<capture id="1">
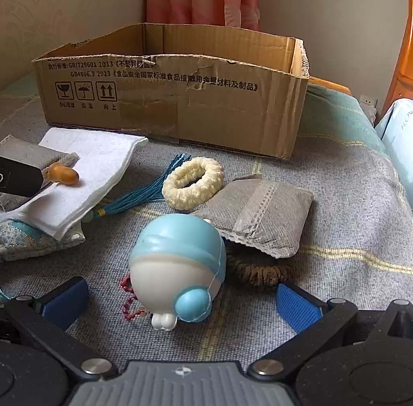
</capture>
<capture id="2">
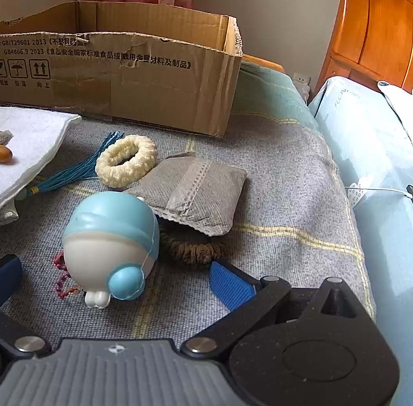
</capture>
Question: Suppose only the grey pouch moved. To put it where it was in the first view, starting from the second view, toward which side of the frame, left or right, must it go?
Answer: right

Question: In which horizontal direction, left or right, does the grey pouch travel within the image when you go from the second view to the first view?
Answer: right

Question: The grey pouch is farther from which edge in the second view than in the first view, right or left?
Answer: right

